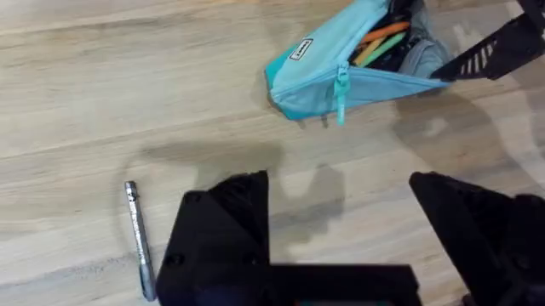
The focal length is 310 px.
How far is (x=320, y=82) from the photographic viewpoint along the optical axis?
1.081ft

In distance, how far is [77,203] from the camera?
0.36 metres

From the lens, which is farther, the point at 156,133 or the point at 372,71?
the point at 156,133

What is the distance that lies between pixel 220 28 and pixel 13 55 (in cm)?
23.8

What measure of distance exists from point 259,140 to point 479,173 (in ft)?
1.08

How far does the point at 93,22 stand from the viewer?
1.211ft

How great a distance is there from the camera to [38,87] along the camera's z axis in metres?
0.36

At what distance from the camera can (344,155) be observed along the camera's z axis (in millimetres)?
419

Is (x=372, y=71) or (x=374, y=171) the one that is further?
(x=374, y=171)

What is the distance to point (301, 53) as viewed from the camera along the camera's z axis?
0.36 meters

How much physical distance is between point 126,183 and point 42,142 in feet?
0.34

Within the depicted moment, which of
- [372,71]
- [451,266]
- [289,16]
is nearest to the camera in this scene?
[372,71]

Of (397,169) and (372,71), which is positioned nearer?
(372,71)

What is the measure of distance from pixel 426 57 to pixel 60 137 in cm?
44.7

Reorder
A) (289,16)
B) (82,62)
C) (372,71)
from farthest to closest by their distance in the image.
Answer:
(289,16) → (82,62) → (372,71)

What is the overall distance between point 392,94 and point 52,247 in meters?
0.44

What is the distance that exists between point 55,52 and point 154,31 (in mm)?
114

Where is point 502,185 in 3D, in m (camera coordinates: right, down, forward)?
(0.346, 0.044, 0.461)

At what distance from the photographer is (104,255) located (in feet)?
1.19

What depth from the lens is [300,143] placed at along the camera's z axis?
40.8 centimetres

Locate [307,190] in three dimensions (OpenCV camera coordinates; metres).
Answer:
(0.050, 0.046, 0.408)

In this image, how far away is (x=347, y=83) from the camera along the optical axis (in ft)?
1.10

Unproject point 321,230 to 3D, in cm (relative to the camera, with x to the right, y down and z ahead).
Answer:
(6.8, 9.9, 40.9)
